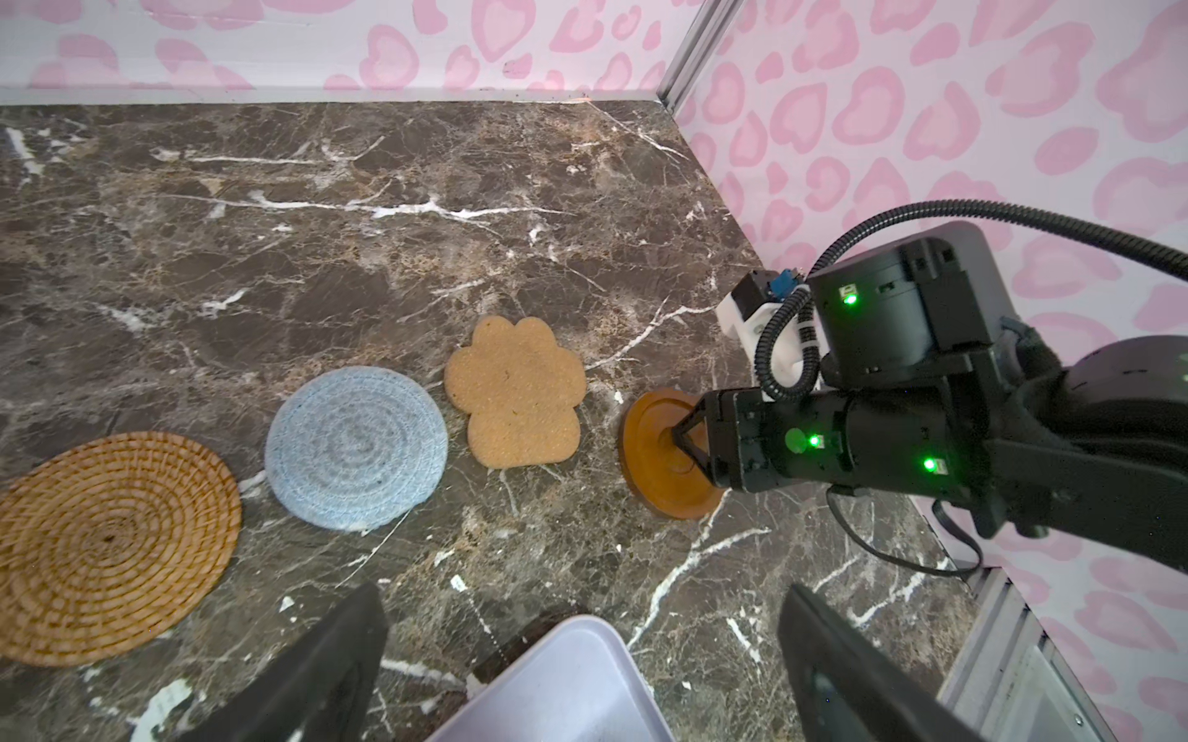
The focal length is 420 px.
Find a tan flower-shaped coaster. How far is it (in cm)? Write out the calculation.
Pixel: (518, 392)
Edges: (507, 319), (525, 465)
Apparent size = √((525 - 507)² + (465 - 319)²) = 147 px
True size ≈ 11.6 cm
Distance = focal length × true size / apparent size = 420 × 11.6 / 147 = 33.1 cm
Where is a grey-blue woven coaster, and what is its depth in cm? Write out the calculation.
Pixel: (356, 447)
Edges: (313, 380), (396, 517)
Apparent size = √((396 - 313)² + (517 - 380)²) = 160 px
True size ≈ 10.4 cm
Distance = focal length × true size / apparent size = 420 × 10.4 / 160 = 27.3 cm
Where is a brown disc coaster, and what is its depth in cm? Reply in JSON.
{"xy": [649, 464], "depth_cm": 35.1}
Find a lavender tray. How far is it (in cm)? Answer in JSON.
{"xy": [566, 674], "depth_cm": 27.5}
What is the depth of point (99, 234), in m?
0.27
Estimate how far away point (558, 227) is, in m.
0.43
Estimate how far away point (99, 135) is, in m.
0.30
